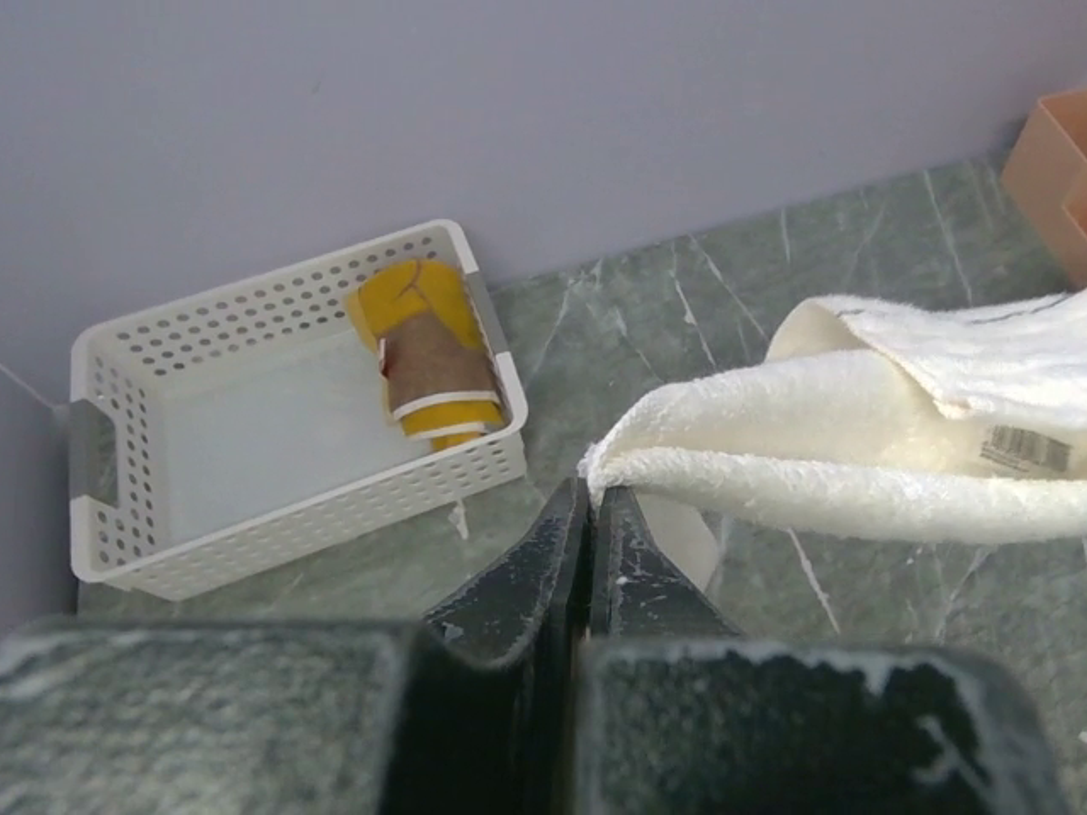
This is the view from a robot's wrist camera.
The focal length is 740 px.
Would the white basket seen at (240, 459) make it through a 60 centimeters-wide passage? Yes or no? Yes.
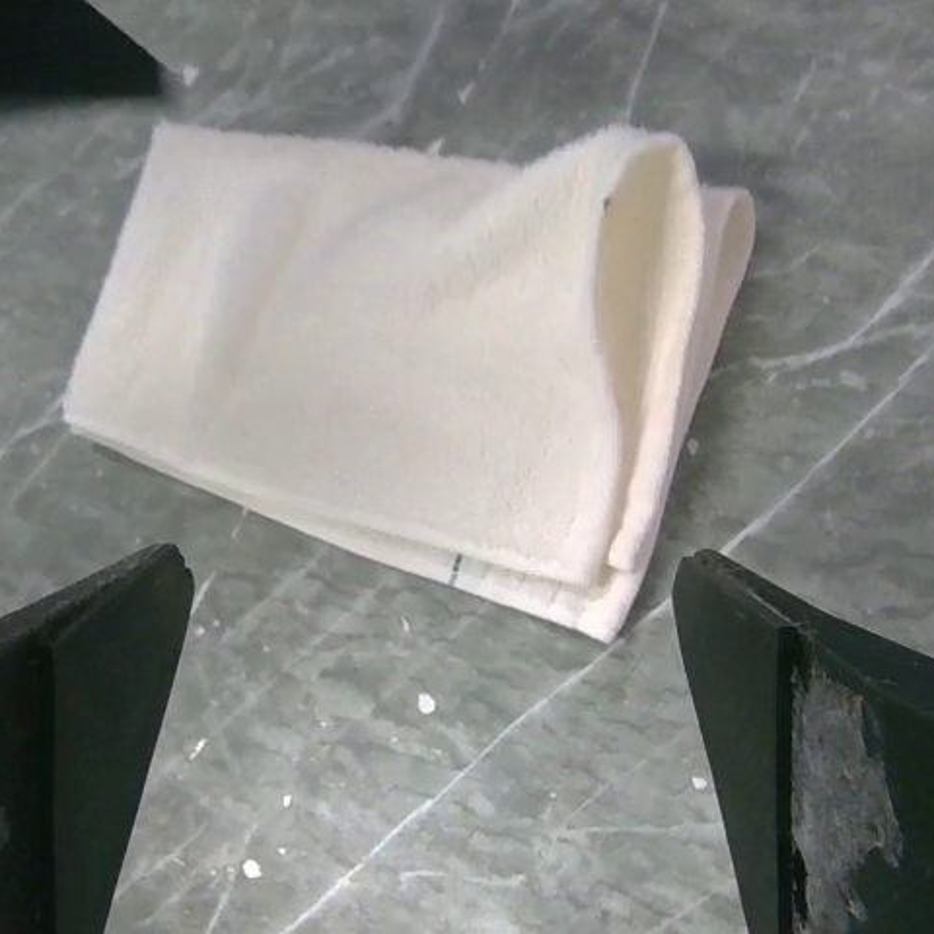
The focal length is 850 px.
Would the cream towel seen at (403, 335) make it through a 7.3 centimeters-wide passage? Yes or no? No.
